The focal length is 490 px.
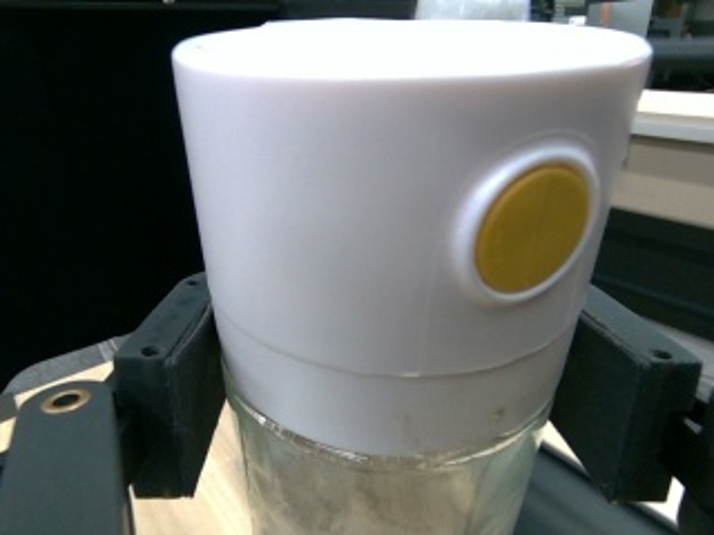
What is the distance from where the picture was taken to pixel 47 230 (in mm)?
1255

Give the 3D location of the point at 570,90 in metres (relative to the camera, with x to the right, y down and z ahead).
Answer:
(0.022, -0.018, 0.050)

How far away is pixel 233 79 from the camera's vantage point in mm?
50

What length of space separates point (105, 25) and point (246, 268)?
141.4cm

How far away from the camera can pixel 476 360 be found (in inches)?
2.50

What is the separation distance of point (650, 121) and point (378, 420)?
169.6 cm

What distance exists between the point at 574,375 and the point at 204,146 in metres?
0.07

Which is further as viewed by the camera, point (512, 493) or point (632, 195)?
point (632, 195)

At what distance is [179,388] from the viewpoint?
2.82 inches

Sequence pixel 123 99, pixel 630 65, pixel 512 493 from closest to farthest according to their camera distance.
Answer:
1. pixel 630 65
2. pixel 512 493
3. pixel 123 99

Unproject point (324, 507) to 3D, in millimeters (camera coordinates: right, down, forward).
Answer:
(-5, 37, 75)

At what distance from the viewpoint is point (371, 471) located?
70 mm

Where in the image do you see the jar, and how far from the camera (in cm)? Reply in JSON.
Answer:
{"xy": [353, 201], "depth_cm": 5.2}

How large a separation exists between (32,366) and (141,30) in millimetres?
998

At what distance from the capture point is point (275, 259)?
0.06 m

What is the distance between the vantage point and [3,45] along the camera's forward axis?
106.6 cm

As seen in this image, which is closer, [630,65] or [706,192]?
[630,65]

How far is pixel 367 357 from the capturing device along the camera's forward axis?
0.06 meters
